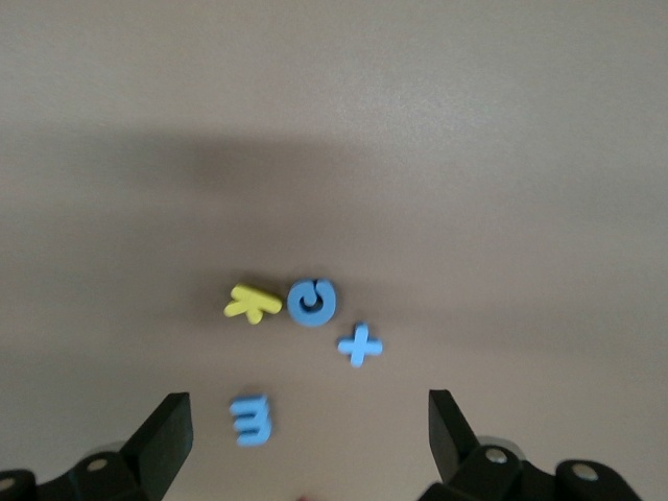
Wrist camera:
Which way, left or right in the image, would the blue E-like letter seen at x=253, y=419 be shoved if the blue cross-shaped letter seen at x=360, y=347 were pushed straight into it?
Left
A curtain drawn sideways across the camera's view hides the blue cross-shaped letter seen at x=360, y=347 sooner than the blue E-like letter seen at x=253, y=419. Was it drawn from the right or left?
Right
